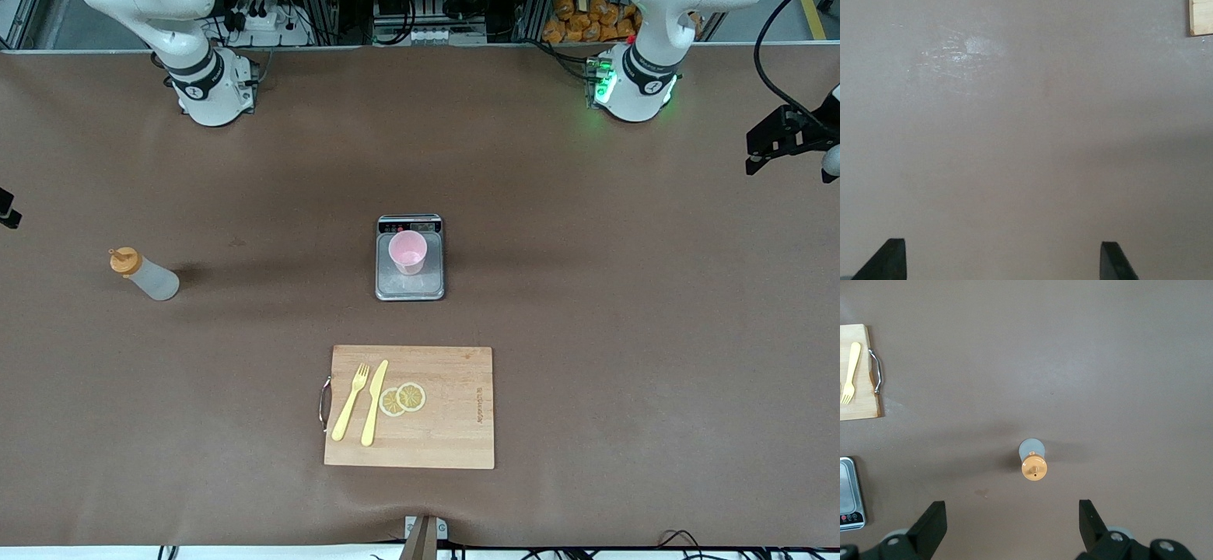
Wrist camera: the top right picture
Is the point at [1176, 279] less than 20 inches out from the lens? No.
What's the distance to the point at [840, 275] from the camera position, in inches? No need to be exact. 28 inches.
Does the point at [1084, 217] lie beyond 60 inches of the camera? No.
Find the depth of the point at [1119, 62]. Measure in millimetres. 611 millimetres.
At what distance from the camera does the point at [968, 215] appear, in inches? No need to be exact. 26 inches.
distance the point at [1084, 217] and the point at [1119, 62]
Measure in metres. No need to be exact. 0.31 metres.
